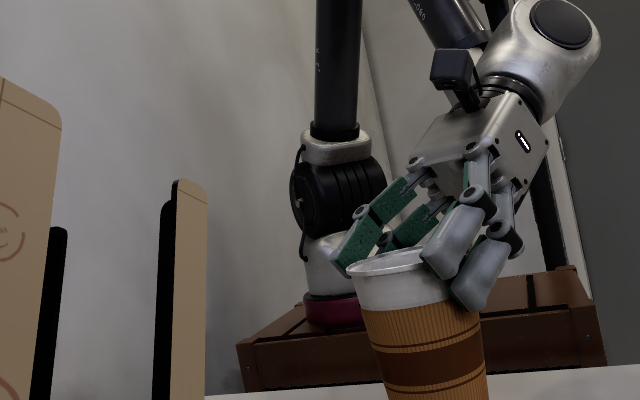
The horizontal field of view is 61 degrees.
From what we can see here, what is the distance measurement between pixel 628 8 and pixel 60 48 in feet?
6.537

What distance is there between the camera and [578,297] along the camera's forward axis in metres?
0.695

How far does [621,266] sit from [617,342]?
29.4 cm

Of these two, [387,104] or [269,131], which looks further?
[387,104]

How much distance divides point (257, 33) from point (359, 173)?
674 millimetres

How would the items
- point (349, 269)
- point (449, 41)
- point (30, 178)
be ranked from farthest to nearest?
point (449, 41) > point (349, 269) > point (30, 178)

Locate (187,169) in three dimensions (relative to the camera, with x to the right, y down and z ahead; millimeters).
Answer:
(-233, -54, 950)

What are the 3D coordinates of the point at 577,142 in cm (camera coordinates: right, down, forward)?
(98.2, -21.9, 206.3)

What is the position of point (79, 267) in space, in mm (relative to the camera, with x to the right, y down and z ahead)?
(-305, 86, 687)

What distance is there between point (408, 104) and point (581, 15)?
196.1 cm

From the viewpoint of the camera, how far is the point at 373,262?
39.2cm

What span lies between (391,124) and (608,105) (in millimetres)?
853

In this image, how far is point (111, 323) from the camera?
2.356 feet

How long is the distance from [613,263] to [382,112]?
43.65 inches

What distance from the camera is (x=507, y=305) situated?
728mm

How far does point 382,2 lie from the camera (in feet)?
7.822

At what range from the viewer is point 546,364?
0.670 m

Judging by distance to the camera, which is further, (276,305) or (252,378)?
(276,305)

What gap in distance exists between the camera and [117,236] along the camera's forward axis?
2.492 feet

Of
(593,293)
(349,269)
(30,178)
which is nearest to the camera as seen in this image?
(30,178)

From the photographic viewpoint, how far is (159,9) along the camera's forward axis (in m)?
0.965

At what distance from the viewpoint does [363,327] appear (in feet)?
2.549

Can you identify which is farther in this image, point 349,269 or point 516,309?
point 516,309
